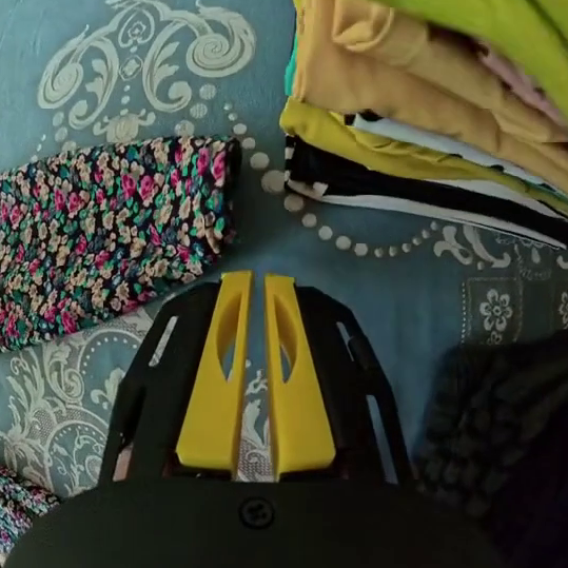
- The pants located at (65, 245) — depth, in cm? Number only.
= 23.9
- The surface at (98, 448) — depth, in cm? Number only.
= 24.3
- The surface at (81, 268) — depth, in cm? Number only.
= 23.7
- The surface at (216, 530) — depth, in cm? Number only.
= 4.0
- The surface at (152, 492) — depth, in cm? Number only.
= 4.4
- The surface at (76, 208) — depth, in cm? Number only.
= 23.7
